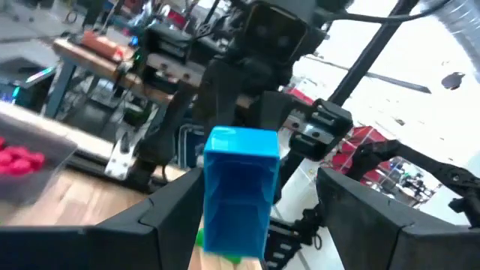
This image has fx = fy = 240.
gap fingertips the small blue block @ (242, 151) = 0.8 inches.
